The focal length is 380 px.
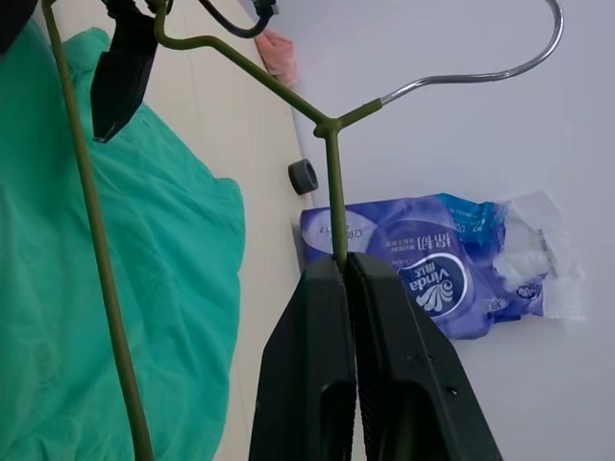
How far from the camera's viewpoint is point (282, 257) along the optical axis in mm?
557

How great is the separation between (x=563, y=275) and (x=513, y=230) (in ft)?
0.337

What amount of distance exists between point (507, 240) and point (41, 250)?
0.659 m

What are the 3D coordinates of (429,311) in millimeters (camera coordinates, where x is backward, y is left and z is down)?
(-565, -186, 120)

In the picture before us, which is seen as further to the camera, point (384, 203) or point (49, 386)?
point (384, 203)

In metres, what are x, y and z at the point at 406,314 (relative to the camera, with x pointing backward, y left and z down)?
(-0.071, -0.019, 0.016)

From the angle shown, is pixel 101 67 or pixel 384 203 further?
pixel 384 203

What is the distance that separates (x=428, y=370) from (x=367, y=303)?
0.017 meters

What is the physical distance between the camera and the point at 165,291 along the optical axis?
0.281 m

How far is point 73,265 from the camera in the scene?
0.720 ft

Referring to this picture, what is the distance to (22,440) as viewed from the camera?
0.542 feet

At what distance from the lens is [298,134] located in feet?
2.707

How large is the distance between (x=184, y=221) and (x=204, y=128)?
0.157 m

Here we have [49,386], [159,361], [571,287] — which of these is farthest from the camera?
[571,287]

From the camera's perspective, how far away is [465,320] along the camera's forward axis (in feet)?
1.850

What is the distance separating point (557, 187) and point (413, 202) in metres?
0.261

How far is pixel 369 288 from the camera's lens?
0.077m

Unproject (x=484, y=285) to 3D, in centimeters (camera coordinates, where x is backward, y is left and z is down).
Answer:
(-61.9, -29.6, 8.9)

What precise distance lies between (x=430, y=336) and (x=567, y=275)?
0.673 meters

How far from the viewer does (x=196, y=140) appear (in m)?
0.421

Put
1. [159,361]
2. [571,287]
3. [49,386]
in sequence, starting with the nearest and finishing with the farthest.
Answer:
[49,386], [159,361], [571,287]

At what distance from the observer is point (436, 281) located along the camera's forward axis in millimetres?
580

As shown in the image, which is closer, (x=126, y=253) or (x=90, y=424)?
(x=90, y=424)
